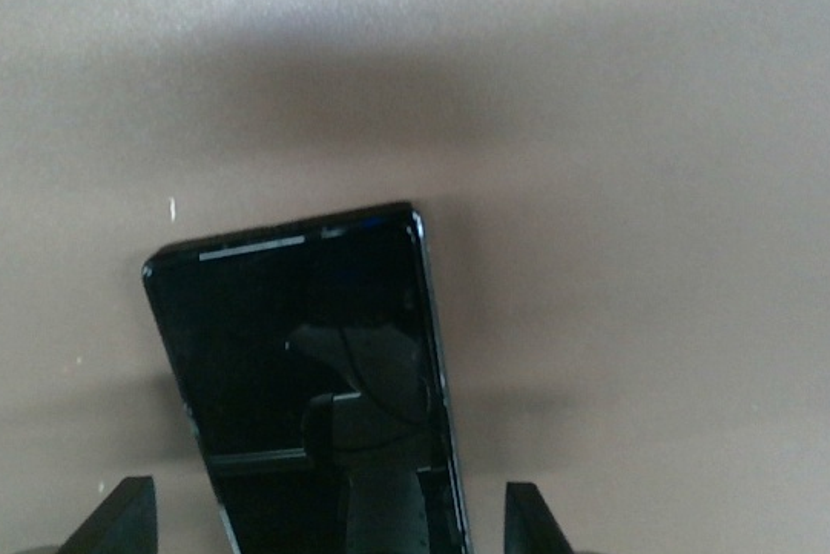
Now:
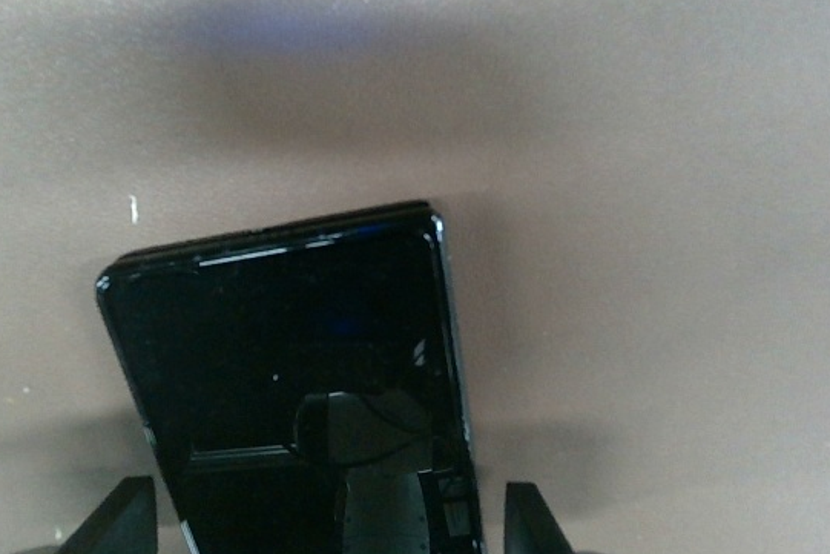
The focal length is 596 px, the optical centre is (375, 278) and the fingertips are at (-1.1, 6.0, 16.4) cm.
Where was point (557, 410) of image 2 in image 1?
[524, 377]
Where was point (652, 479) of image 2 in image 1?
[610, 437]
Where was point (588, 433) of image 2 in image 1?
[552, 396]
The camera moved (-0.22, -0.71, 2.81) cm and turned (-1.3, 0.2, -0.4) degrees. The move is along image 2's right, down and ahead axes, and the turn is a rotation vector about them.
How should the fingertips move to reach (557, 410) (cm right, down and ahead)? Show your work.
In image 1: (524, 377)
Lens distortion: small
Corrected for the turn = (524, 377) rotated by (1.3, -0.2, 0.4) degrees = (521, 364)
Parallax in y = 364 - 410 = -46 px
Pixels from centre = 364 - 278 = 86 px
Depth = (focal length * move down - pixels from centre * move ahead) / parallax = (596 * (-0.71) - 86 * 2.81) / (-46) = (-423.16 - 241.66) / (-46) = -664.82 / (-46) = 14.5 cm
Right of the camera = (x - centre x) * depth / focal length = (557 - 375) * 14.5 / 596 = 4.4 cm
Down from the camera = (y - centre y) * depth / focal length = (410 - 278) * 14.5 / 596 = 3.2 cm
Offset = (right, down, depth) - fingertips = (4.4, 3.2, 14.5) - (-1.1, 6.0, 16.4) = (5.5, -2.8, -1.9) cm
Between the fingers? no
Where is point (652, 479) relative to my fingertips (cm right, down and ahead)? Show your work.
In image 1: (610, 437)
Lens distortion: small
Corrected for the turn = (610, 437) rotated by (1.3, -0.2, 0.4) degrees = (605, 424)
Parallax in y = 424 - 479 = -55 px
Pixels from centre = 424 - 278 = 146 px
Depth = (focal length * move down - pixels from centre * move ahead) / parallax = (596 * (-0.71) - 146 * 2.81) / (-55) = (-423.16 - 410.26) / (-55) = -833.42 / (-55) = 15.2 cm
Right of the camera = (x - centre x) * depth / focal length = (652 - 375) * 15.2 / 596 = 7.1 cm
Down from the camera = (y - centre y) * depth / focal length = (479 - 278) * 15.2 / 596 = 5.1 cm
Offset = (right, down, depth) - fingertips = (7.1, 5.1, 15.2) - (-1.1, 6.0, 16.4) = (8.2, -0.9, -1.2) cm
Between the fingers? no
